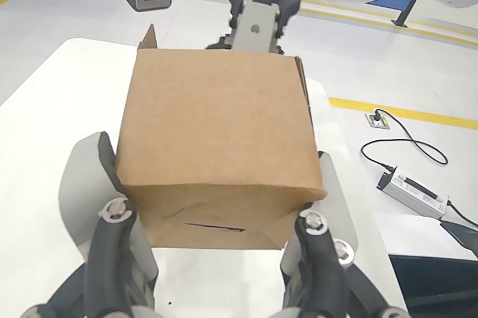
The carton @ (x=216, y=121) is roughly 7.7 cm across.
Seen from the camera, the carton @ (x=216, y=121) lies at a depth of 11.0 cm.
